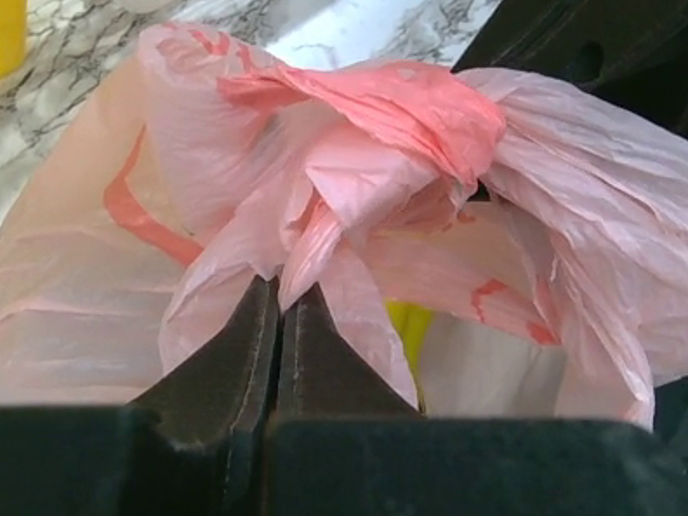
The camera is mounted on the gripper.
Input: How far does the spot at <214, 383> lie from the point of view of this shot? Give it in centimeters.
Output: 8.8 centimeters.
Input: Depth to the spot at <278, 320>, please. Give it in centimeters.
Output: 11.6 centimeters.
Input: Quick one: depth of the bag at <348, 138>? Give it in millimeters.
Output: 134 millimeters.
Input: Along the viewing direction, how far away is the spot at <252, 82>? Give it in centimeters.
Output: 14.6 centimeters.
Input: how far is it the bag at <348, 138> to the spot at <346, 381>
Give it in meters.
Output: 0.060 meters.
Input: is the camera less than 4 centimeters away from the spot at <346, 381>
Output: No.
